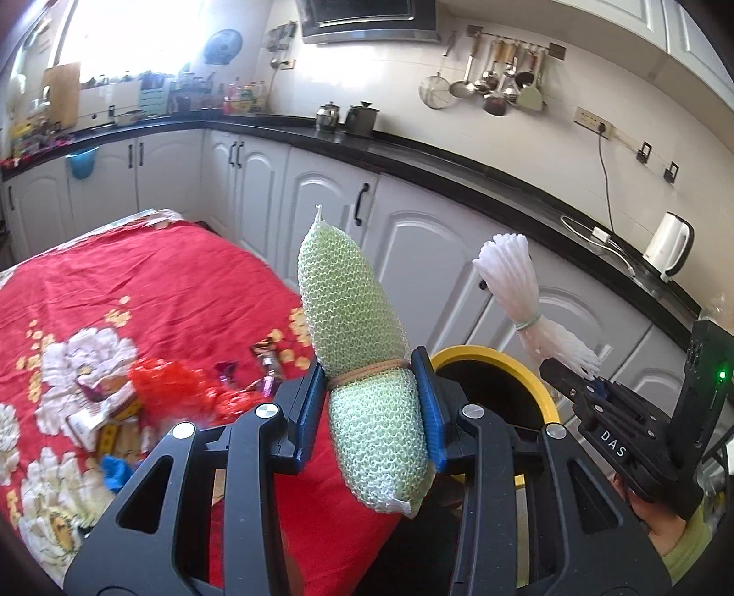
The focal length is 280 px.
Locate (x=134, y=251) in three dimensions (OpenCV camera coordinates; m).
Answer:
(-0.421, -0.074, 0.381)

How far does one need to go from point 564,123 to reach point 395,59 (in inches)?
32.86

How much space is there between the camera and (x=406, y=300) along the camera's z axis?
796mm

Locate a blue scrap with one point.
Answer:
(115, 472)

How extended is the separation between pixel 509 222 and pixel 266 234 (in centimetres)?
94.4

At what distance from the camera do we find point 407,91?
106.9 centimetres

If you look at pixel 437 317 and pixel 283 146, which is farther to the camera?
pixel 283 146

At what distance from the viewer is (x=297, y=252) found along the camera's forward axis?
3.382ft

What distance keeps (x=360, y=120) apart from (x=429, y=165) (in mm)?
644

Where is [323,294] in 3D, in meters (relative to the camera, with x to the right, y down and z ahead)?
(-0.017, 0.001, 0.108)

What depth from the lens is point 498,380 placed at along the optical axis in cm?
48.1

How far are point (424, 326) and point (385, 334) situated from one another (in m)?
0.70

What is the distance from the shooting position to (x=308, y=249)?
0.12 meters

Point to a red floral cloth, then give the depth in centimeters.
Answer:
(161, 275), 35.4 centimeters

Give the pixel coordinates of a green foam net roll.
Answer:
(353, 298)

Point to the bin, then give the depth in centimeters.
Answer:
(486, 355), 47.9 centimeters

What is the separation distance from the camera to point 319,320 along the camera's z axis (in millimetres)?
108

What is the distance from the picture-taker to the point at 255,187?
42.39 inches

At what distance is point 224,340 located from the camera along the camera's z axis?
0.991 feet

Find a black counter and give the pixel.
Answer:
[459,161]

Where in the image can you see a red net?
[175,385]

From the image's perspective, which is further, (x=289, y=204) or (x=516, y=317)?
(x=289, y=204)

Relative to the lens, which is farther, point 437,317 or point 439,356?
point 437,317
